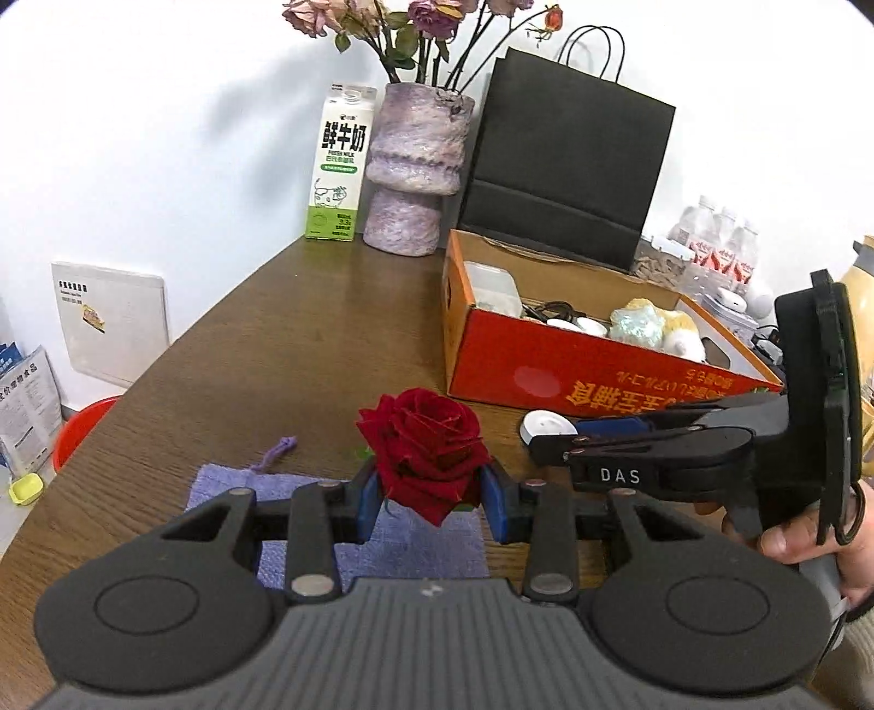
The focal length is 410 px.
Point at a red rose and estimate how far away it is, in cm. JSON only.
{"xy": [423, 449], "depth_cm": 12.4}
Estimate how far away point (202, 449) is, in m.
0.200
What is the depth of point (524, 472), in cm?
24.0
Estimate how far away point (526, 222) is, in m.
0.525
